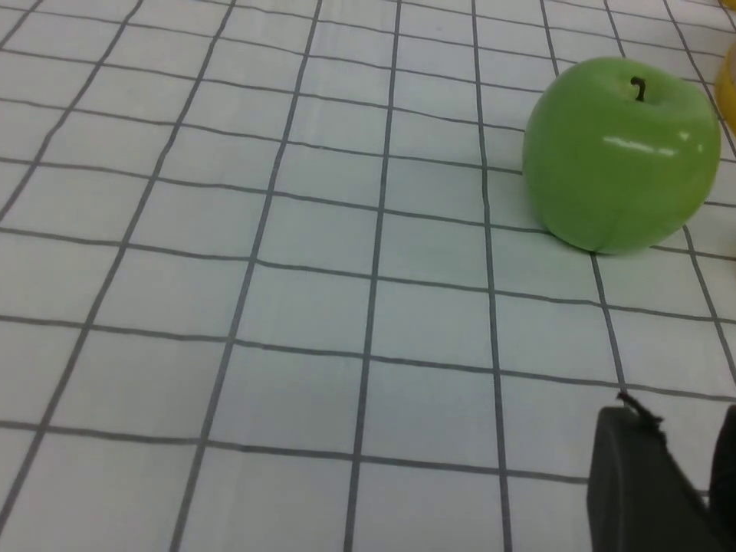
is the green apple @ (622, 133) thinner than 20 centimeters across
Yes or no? yes
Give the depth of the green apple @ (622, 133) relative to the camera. 10.3 inches
